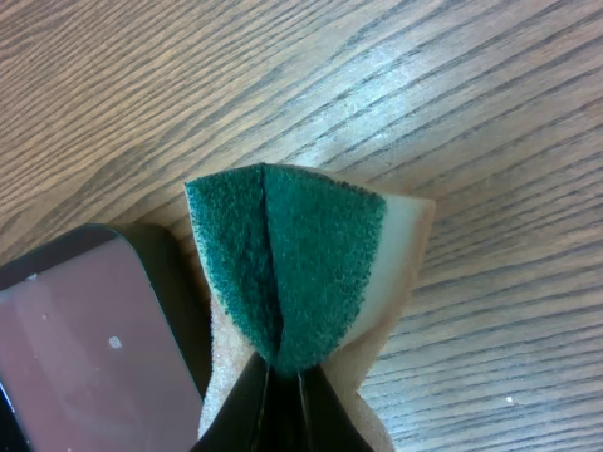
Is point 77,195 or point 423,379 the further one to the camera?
point 77,195

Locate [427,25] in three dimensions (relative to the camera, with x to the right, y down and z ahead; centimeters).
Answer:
(5.3, -8.5, 17.4)

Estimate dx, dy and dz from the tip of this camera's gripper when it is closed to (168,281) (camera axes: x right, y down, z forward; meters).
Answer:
(-0.061, -0.007, 0.104)

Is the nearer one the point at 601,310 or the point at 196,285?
the point at 601,310

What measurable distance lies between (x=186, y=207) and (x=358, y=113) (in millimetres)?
101

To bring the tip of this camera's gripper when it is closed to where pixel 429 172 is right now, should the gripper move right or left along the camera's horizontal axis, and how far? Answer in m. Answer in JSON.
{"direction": "right", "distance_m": 0.061}

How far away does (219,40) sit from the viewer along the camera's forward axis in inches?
7.71

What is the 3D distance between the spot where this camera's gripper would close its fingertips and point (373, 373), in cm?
12.5

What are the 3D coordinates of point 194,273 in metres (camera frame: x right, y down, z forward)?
(-0.058, 0.026, 0.219)

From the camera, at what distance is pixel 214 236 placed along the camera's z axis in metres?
0.086

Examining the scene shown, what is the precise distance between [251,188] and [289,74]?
0.406ft

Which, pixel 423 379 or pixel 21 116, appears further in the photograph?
pixel 21 116

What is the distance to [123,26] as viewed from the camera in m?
0.206

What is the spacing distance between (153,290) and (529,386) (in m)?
0.178

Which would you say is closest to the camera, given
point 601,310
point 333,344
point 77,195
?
point 333,344

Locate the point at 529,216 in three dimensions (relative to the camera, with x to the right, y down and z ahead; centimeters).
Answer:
(9.7, -0.4, 17.7)

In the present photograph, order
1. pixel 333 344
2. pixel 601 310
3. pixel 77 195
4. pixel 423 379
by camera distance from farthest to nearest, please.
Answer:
1. pixel 77 195
2. pixel 423 379
3. pixel 601 310
4. pixel 333 344

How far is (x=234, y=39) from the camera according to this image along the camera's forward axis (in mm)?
194

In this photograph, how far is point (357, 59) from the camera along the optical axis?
183 millimetres

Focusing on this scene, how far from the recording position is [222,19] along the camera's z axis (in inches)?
7.62

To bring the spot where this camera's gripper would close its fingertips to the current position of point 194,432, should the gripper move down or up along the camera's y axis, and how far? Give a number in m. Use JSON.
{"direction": "down", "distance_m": 0.087}

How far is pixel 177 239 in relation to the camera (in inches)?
8.65

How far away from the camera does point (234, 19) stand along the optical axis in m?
0.192

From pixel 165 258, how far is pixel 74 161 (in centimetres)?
8.5

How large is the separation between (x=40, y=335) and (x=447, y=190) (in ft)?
0.840

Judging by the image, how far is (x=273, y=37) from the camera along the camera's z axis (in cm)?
18.9

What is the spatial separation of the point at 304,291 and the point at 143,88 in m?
0.173
